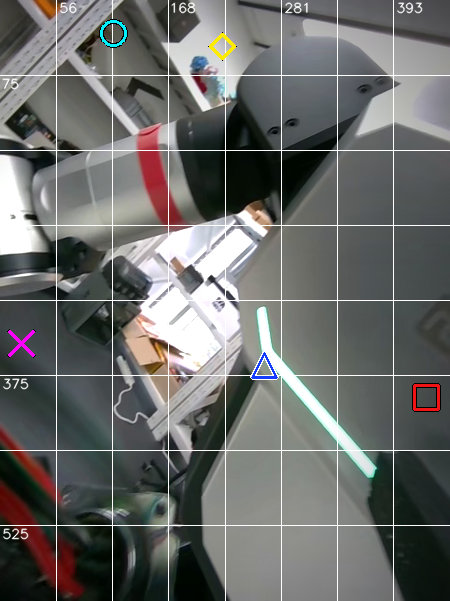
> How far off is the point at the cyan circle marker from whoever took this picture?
244 centimeters
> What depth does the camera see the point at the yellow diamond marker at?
293 centimeters
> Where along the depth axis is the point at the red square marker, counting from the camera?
12 centimeters
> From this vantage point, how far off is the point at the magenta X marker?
216 centimeters
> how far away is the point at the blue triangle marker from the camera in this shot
16 centimeters
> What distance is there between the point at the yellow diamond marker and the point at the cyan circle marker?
91 centimeters
